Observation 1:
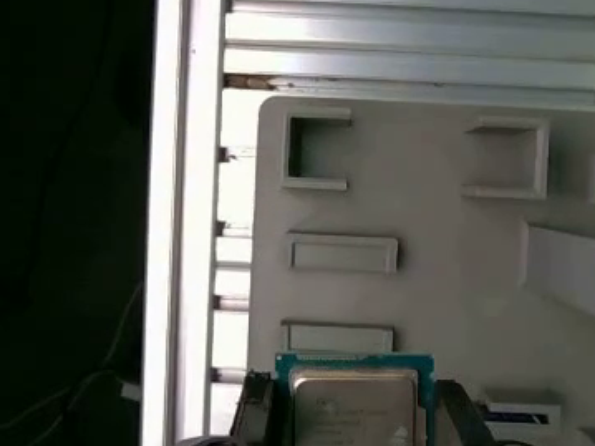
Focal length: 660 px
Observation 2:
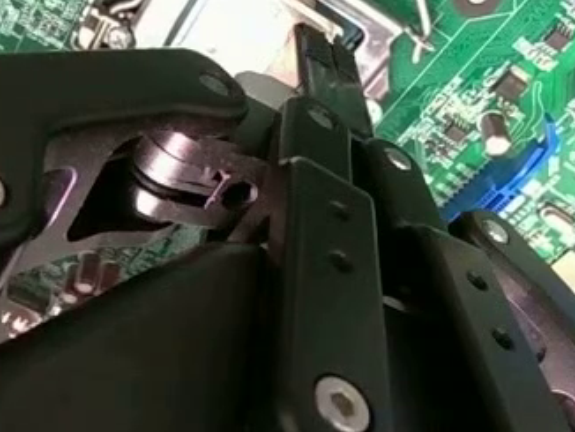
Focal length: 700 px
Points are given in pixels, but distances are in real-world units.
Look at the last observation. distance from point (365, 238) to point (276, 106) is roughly 4.8 centimetres
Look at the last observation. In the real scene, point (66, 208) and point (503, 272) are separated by 7.4 centimetres, point to point.
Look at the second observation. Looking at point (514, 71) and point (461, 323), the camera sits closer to point (461, 323).
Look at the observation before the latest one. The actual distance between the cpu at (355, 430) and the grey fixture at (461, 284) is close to 20.5 centimetres.
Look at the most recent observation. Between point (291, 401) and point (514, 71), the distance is 13.4 centimetres.
